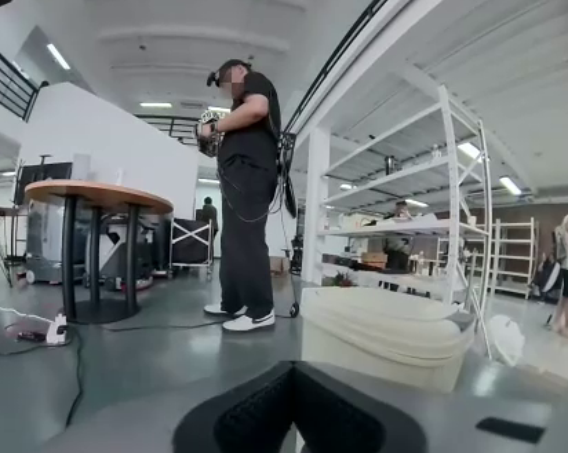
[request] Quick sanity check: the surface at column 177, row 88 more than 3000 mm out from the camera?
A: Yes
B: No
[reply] A: Yes
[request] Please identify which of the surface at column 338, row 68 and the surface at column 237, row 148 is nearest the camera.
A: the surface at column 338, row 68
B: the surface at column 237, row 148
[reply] B: the surface at column 237, row 148
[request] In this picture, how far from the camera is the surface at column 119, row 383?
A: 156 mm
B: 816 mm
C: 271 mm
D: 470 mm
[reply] D: 470 mm
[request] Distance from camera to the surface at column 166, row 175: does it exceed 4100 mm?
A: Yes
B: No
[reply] B: No
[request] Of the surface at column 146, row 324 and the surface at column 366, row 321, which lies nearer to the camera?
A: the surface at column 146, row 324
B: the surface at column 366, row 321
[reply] B: the surface at column 366, row 321
